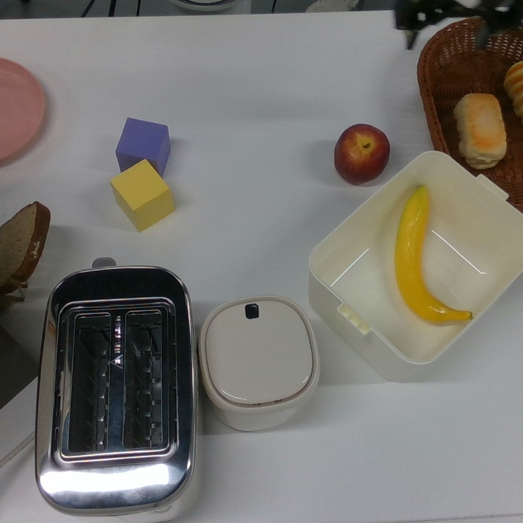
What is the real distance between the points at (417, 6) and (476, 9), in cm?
6.6
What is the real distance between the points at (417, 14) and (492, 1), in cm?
10.3
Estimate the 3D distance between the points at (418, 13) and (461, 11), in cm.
5.1
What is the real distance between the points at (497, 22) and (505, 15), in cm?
2.4
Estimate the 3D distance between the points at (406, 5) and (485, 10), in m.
0.084
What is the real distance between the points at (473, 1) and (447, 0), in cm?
11.5
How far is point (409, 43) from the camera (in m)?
0.786
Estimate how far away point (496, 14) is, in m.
0.756
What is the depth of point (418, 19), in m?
0.751
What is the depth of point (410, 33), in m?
0.770
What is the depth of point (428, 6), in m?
0.735
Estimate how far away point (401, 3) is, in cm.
72.5
